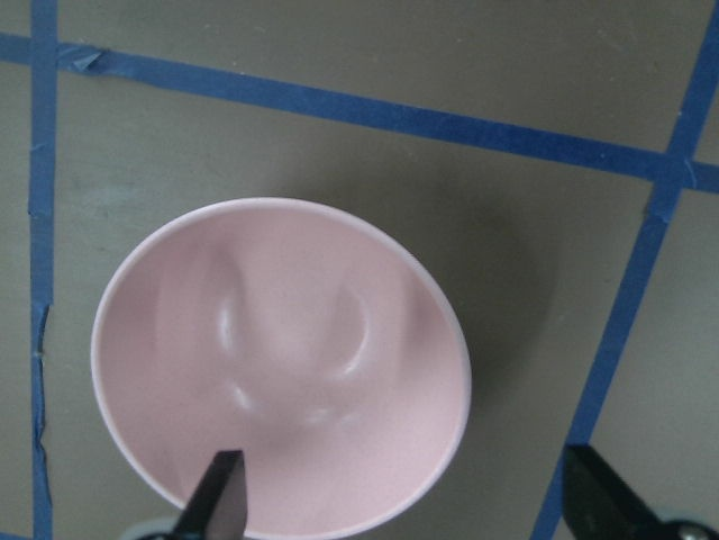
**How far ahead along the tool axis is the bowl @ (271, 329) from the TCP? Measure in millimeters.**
Approx. 58 millimeters.

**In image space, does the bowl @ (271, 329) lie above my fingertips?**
Yes.

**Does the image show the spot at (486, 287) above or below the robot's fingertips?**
Above.

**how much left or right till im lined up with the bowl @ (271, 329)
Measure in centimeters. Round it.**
Left: 5 centimeters.

